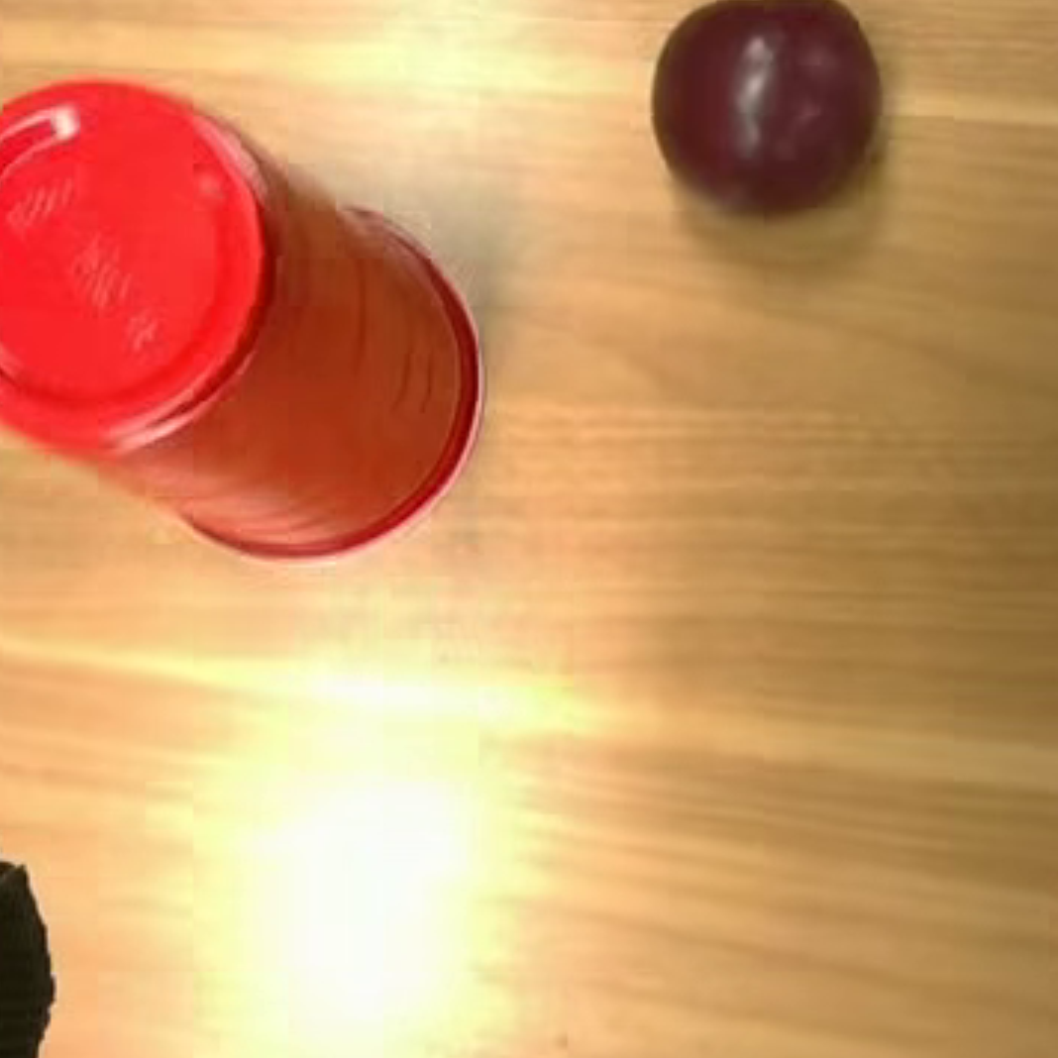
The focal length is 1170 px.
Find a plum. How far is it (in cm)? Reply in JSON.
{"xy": [768, 99], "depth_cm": 25.6}
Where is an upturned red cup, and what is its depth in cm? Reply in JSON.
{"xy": [191, 322], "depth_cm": 19.1}
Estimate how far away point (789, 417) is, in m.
0.294
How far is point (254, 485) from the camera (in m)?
0.232
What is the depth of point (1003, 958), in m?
0.285
